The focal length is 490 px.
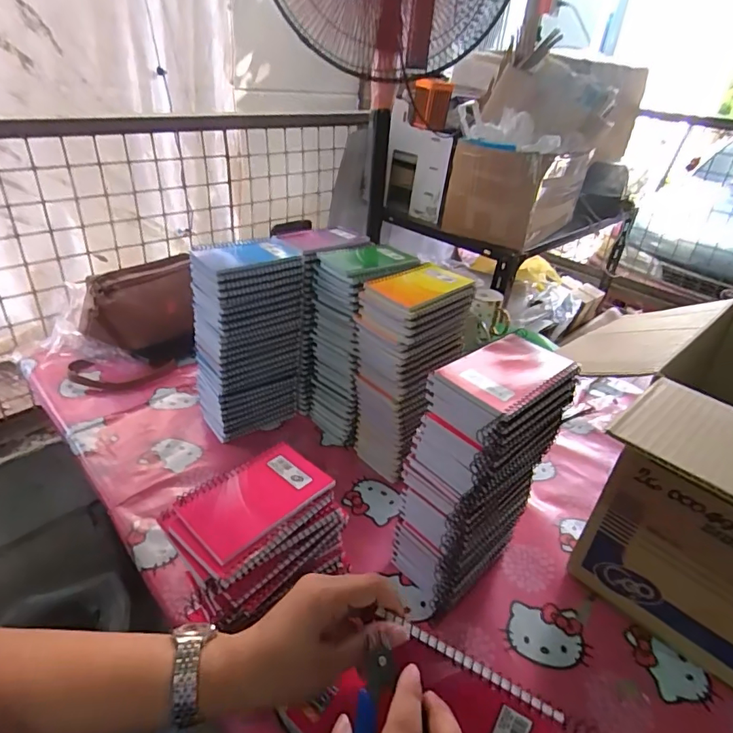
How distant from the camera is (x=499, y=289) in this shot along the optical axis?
3.746 feet

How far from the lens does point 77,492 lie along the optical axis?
1108 millimetres

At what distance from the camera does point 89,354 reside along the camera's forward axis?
0.898m

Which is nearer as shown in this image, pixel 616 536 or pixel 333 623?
pixel 333 623

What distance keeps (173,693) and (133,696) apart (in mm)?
23

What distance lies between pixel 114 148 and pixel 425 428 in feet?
2.758

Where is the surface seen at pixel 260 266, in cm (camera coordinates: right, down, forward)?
(-14.1, -13.3, 65.0)

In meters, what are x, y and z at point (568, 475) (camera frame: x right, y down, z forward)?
(0.314, 0.169, 0.756)

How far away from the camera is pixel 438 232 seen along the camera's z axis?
1256mm

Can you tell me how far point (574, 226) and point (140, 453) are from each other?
1268 mm

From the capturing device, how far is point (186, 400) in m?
0.838

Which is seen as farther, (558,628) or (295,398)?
(295,398)

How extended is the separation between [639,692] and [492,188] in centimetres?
96.3

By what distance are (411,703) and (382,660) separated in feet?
0.118

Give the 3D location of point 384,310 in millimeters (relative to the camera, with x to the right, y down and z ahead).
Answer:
(22, -69, 599)

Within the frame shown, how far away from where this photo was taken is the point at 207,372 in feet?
2.363

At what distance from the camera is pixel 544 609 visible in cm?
56.4

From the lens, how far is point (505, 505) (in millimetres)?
540

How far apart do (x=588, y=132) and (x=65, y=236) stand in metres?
1.107

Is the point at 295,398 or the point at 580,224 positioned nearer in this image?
the point at 295,398

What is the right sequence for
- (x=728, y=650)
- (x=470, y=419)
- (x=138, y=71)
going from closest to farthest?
1. (x=470, y=419)
2. (x=728, y=650)
3. (x=138, y=71)

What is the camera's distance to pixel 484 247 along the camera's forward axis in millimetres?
1180

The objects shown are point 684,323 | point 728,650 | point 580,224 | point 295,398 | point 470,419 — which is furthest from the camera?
point 580,224
